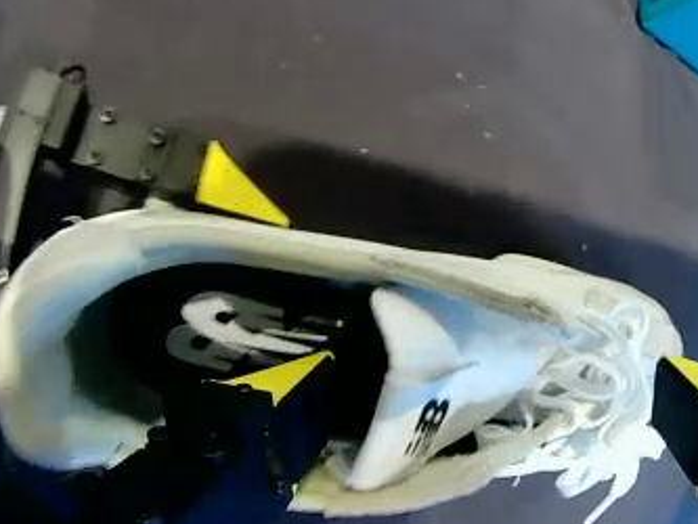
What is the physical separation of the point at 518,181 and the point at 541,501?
195mm

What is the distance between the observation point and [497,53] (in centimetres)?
21.9

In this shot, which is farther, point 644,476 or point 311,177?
point 644,476

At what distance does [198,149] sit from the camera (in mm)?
139

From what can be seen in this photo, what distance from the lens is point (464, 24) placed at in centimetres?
21.4

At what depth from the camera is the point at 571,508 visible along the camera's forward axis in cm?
22.9

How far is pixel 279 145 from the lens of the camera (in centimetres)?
19.0

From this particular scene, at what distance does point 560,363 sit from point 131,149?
156 millimetres

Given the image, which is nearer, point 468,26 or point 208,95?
point 208,95

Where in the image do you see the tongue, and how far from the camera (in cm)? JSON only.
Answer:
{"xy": [395, 409], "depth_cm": 9.2}

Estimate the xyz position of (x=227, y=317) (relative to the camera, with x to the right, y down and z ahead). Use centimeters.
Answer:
(-4.2, 1.9, 14.5)

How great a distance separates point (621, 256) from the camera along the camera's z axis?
242 mm

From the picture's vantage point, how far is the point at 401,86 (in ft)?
0.670

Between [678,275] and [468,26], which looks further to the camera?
[678,275]

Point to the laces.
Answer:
(564, 367)

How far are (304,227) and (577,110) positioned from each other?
18.2 cm

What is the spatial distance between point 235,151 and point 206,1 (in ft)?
0.252

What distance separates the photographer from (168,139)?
136 mm

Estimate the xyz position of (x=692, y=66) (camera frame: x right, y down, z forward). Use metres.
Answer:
(0.292, -0.172, 0.270)
